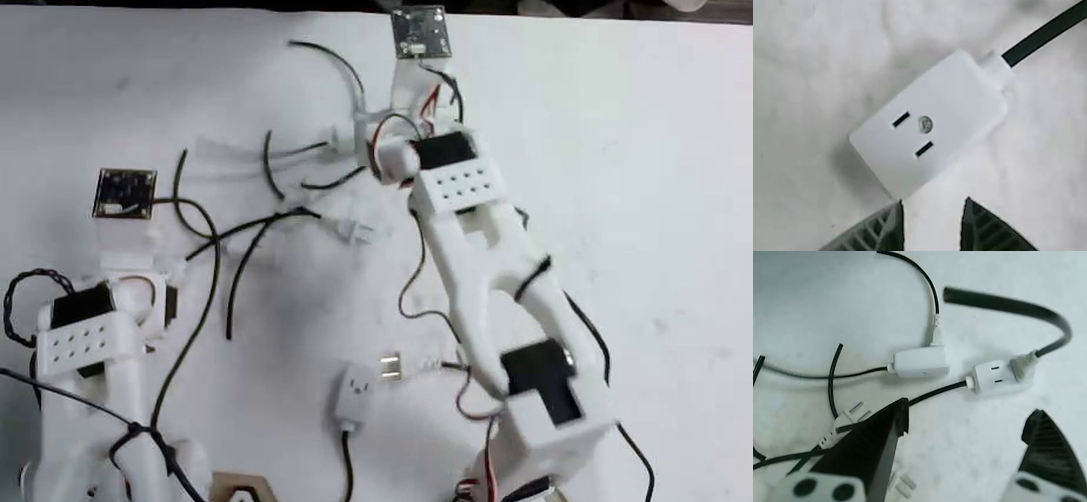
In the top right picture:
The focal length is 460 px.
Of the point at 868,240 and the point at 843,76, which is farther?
the point at 843,76

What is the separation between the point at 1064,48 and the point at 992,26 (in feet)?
0.076

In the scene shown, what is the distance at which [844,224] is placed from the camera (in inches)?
5.94

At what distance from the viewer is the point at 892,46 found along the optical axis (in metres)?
0.146

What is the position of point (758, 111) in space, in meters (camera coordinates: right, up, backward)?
(-0.053, 0.005, -0.152)

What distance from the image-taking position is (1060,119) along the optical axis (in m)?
0.142

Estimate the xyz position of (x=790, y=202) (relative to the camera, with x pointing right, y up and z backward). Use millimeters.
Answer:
(-43, -26, -152)

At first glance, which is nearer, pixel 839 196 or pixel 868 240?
pixel 868 240

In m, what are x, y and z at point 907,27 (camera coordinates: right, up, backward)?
(-0.004, 0.031, -0.145)

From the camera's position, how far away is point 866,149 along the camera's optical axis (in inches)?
5.17

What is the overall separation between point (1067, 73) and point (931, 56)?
42mm

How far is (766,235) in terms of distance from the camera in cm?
15.4

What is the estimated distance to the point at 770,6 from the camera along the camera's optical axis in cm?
14.9

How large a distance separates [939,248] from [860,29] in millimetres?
75

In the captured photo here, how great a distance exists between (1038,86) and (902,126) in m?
0.045

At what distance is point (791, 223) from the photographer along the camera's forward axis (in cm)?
15.3

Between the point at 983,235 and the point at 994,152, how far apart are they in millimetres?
41

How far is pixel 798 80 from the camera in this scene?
15.0 centimetres

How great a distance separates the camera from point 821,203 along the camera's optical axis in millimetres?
151

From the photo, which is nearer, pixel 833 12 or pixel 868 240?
pixel 868 240

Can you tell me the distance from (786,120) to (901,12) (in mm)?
52
